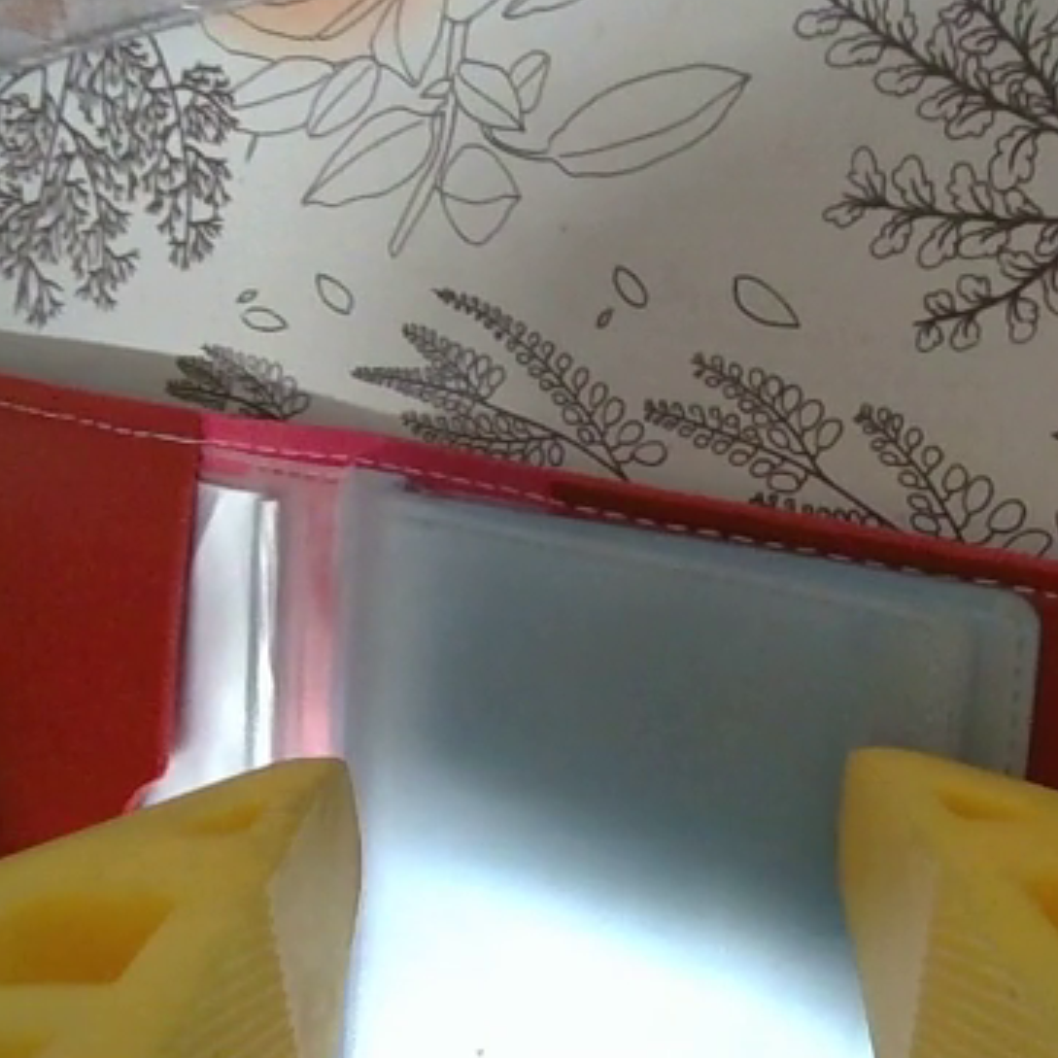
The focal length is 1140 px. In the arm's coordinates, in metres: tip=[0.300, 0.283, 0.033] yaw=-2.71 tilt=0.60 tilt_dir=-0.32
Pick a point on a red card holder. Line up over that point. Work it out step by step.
Red card holder: at (36, 502)
Spot straight below the gripper: (662, 750)
Gap right in the image ≈ -0.084 m
Gap up in the image ≈ 0.018 m
Image right, in the arm's axes = (cos(yaw), sin(yaw)) = (cos(-2.71), sin(-2.71)) = (-0.908, -0.418)
Image up, in the arm's axes = (-sin(yaw), cos(yaw)) = (0.418, -0.908)
Move = gap right * image right + gap up * image up = -0.084 * (-0.908, -0.418) + 0.018 * (0.418, -0.908) = (0.084, 0.019) m
Goal = tip + move = (0.300, 0.283) + (0.084, 0.019) = (0.384, 0.302) m
Distance to move = sqrt(0.084^2 + 0.019^2) = 0.086 m
Lined up before moving (within 0.02 m)? 0.086 >= 0.02, so no
